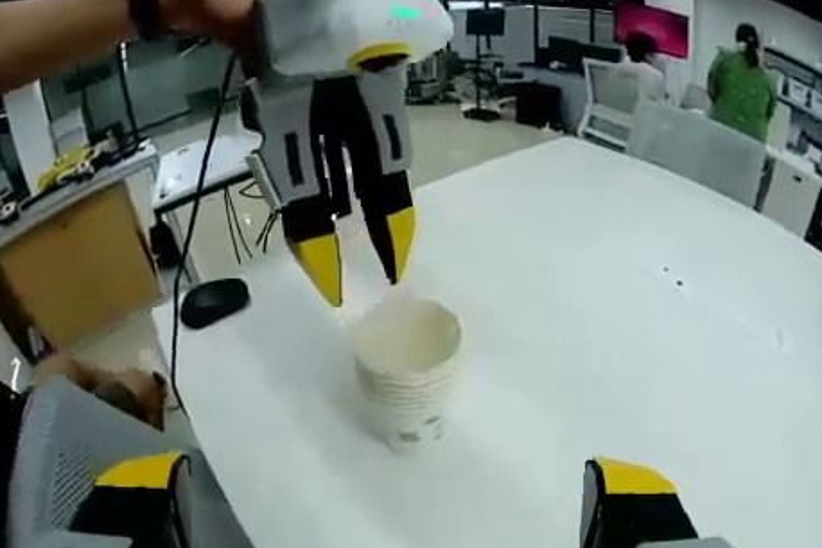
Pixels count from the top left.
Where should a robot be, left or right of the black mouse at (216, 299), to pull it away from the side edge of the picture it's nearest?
Right.
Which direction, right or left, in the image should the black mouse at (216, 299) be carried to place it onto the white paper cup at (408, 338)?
Right.
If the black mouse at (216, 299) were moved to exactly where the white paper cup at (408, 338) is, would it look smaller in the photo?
No.
